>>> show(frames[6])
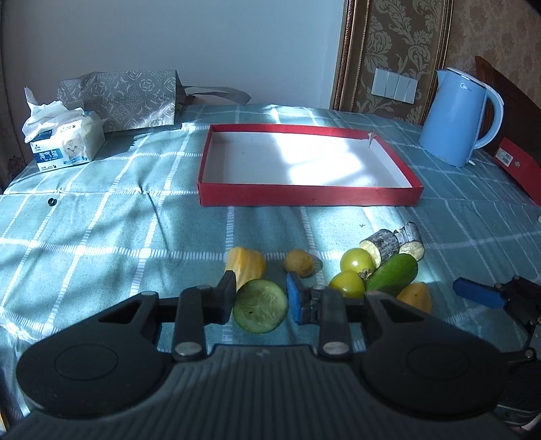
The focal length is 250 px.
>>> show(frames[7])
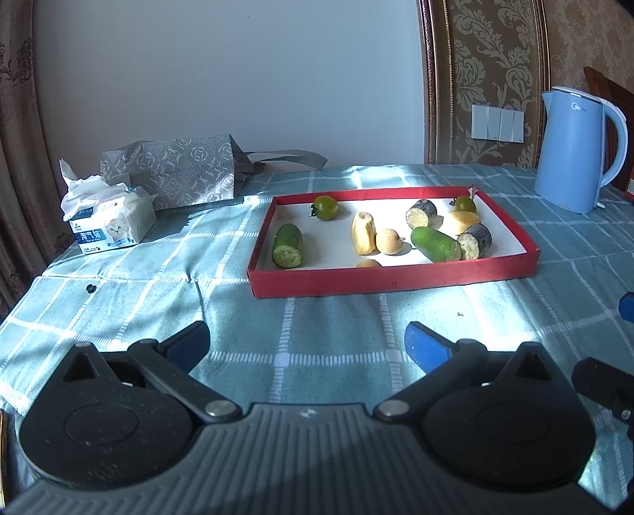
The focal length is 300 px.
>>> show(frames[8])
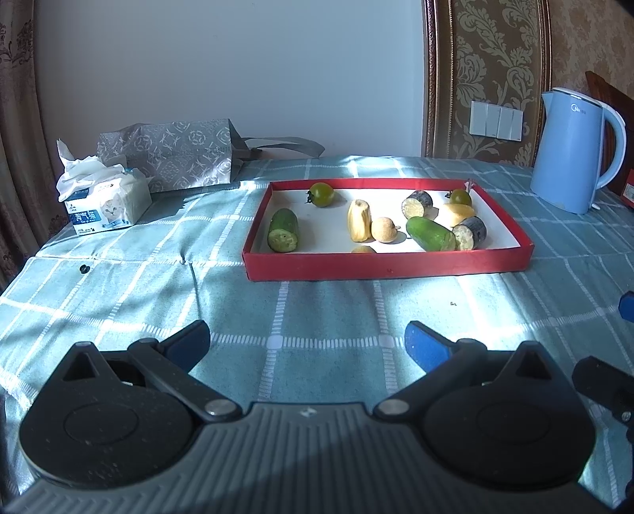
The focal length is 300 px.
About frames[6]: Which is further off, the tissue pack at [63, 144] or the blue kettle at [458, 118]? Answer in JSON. {"estimate": "blue kettle"}
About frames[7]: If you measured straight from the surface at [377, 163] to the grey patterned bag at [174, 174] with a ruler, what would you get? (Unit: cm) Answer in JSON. {"estimate_cm": 52.5}
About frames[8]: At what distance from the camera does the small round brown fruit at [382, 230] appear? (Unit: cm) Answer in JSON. {"estimate_cm": 31.9}
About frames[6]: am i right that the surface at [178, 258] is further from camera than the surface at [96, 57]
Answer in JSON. {"estimate": false}
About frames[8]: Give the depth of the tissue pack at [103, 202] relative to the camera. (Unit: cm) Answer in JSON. {"estimate_cm": 37.4}
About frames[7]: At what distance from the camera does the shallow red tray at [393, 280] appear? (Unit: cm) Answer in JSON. {"estimate_cm": 26.7}
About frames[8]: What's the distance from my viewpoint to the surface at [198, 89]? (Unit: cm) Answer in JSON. {"estimate_cm": 67.7}
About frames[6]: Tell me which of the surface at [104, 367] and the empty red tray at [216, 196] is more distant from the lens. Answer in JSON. {"estimate": "empty red tray at [216, 196]"}
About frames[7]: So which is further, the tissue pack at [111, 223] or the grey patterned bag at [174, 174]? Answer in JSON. {"estimate": "grey patterned bag"}
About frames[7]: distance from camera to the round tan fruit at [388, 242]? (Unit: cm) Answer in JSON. {"estimate_cm": 31.6}
